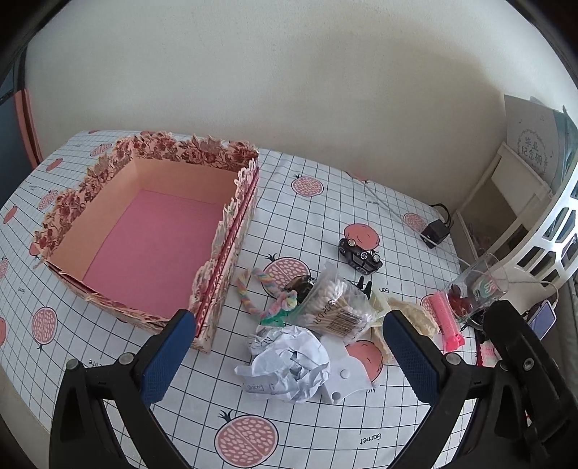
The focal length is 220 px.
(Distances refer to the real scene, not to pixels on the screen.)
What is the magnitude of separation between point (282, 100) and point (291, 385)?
549mm

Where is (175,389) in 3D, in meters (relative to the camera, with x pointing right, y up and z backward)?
(-0.120, -0.152, -0.180)

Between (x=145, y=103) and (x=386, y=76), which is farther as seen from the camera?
(x=145, y=103)

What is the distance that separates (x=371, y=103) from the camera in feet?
1.330

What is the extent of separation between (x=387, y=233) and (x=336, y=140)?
274mm

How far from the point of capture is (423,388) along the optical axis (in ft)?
0.198

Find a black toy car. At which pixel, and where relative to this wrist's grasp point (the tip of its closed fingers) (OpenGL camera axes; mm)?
(359, 255), offset (103, 23, -178)

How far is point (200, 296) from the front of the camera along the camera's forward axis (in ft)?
0.501

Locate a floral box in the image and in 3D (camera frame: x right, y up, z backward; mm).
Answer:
(144, 231), at (-219, 26, -287)

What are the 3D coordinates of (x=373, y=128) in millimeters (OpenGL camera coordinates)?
(206, 291, -452)

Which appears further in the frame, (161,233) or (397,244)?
(397,244)

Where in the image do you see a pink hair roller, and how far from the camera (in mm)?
[445,318], 279 mm

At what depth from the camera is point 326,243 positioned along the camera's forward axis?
348 millimetres

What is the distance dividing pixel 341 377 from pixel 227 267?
0.169m

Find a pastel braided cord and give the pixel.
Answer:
(252, 288)

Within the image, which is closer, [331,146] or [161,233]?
[161,233]

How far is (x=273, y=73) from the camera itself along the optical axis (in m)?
0.394

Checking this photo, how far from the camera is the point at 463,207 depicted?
0.511 m

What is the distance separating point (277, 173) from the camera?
0.436 meters

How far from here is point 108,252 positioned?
25.0 centimetres

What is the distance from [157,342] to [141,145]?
32.8 centimetres
